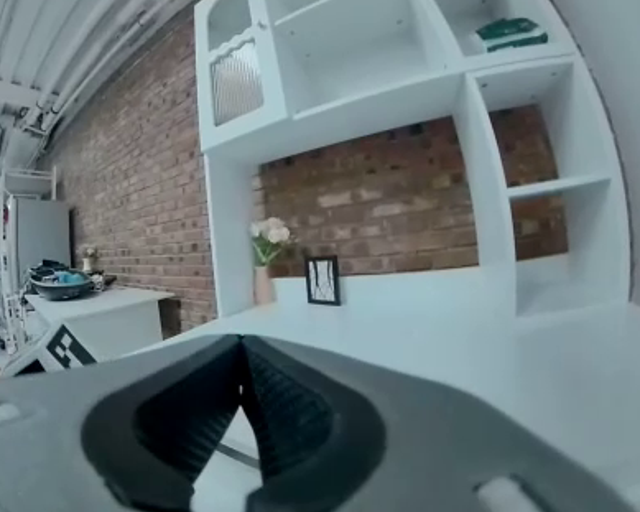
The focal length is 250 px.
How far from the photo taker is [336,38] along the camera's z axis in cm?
65.9

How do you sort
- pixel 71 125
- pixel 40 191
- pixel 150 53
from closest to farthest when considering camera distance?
1. pixel 150 53
2. pixel 71 125
3. pixel 40 191

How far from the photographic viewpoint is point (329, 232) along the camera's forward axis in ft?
3.030

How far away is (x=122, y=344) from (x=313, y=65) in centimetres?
144.9

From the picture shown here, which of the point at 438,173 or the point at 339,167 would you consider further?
the point at 339,167

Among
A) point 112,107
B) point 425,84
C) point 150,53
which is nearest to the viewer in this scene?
point 425,84

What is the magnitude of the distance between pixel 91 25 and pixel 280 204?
188.5 centimetres

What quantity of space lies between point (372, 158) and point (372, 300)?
18.38 inches

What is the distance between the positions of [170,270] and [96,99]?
200.1 cm

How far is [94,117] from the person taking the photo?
55.81 inches

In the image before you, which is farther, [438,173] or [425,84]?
[438,173]

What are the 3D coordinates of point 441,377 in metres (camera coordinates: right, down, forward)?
(0.183, 0.178, 0.364)

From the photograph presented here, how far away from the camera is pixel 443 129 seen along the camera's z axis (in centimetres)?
76.4

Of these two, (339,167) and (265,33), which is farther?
(339,167)

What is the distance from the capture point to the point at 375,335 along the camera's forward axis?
1.838 feet

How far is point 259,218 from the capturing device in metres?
0.951

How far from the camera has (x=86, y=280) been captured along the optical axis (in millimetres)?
997

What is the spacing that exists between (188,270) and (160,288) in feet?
0.935

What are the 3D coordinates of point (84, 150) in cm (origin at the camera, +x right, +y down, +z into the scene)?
(-218.6, -94.1, 150.5)

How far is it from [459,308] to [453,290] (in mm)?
86

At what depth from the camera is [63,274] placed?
93.4 centimetres

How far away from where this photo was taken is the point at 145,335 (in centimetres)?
102.3

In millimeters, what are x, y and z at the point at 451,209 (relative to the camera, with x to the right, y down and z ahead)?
(428, -132, 798)
